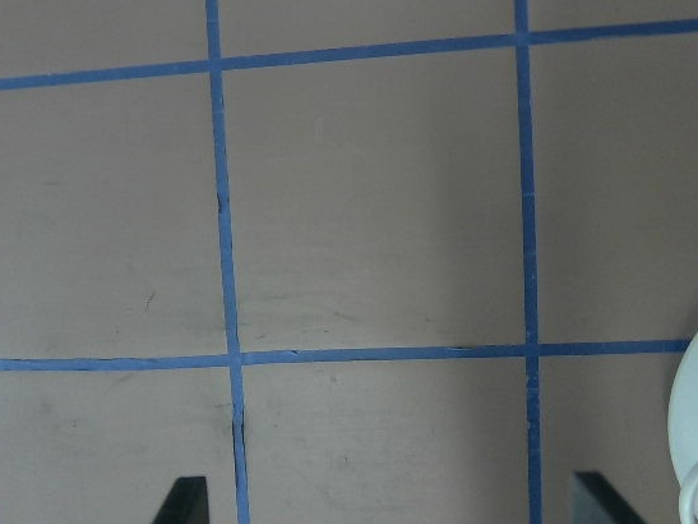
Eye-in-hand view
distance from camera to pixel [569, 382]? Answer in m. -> 0.462
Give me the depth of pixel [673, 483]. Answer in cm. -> 45.8
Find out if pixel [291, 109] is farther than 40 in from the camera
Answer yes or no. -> No
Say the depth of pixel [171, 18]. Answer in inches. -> 18.7
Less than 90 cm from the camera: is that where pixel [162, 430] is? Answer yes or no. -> Yes
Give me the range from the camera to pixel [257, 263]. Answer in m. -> 0.480
